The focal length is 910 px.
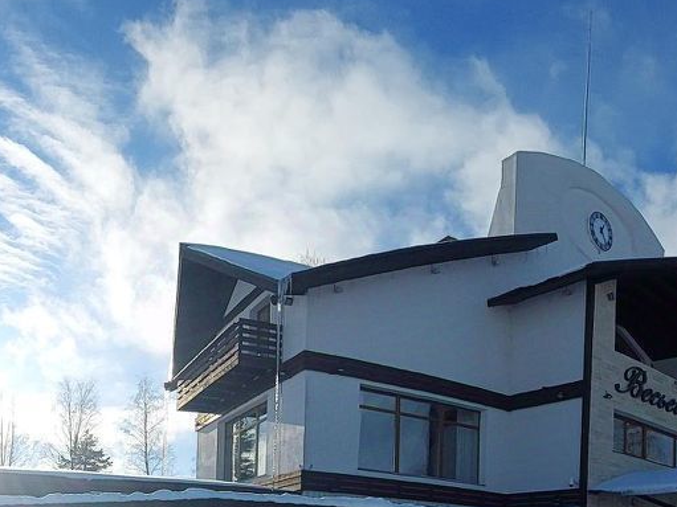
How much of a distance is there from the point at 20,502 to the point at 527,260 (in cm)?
1980

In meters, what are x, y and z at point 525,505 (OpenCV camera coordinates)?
(4.79, 6.42, 22.68)

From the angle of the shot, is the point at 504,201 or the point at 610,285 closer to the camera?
the point at 610,285

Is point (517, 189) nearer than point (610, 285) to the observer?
No

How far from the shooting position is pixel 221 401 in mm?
26408

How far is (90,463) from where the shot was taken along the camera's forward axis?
51.2 m

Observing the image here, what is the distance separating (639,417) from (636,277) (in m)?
3.78

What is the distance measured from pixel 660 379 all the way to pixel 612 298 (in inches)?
134

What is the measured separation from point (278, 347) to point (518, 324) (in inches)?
268

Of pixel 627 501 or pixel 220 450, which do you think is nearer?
pixel 627 501

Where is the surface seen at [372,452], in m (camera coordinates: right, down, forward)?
(0.87, 4.76, 21.65)

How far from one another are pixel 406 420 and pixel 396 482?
1.64 meters

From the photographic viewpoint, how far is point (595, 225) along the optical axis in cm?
2940

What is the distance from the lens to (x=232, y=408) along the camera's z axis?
26.4m

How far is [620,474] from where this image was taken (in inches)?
884

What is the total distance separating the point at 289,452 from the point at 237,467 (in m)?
5.75

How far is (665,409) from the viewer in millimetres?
24692

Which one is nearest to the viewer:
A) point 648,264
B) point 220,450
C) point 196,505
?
point 196,505

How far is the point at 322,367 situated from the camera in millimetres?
20938

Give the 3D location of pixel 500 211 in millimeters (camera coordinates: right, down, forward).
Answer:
(5109, -1308, 28270)

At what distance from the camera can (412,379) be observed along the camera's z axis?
22.2 meters

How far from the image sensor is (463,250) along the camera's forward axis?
23.0 m

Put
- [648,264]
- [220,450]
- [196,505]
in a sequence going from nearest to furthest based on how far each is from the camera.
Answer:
[196,505] → [648,264] → [220,450]
